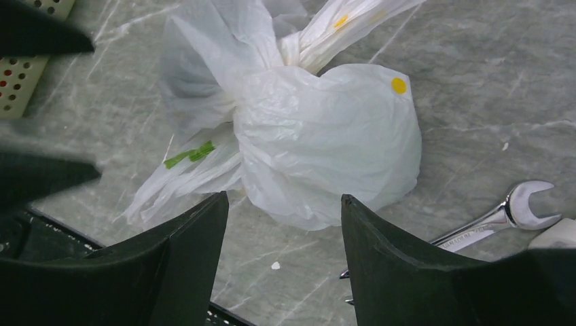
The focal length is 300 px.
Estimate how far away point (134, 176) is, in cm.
36.0
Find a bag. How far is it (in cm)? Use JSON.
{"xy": [319, 142], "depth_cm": 17.6}
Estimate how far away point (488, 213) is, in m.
0.284
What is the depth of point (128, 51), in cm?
36.2
